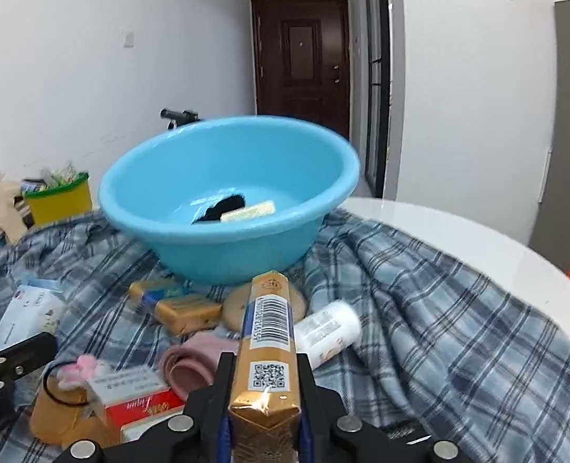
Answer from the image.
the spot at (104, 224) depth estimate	47.3 cm
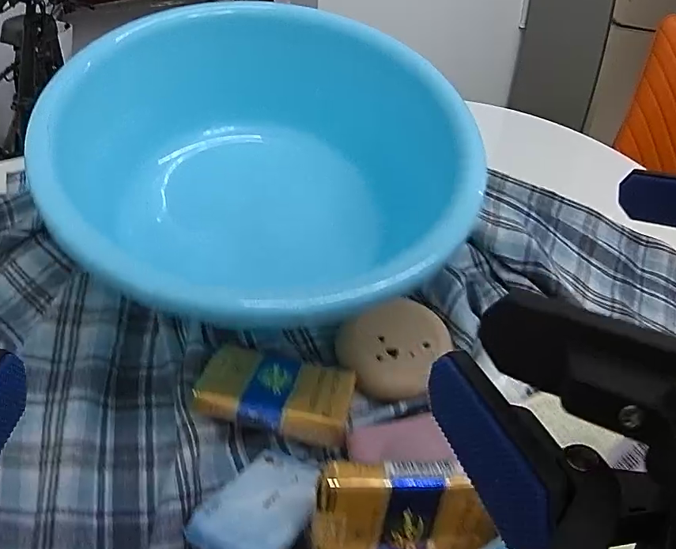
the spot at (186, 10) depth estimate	35.3 cm
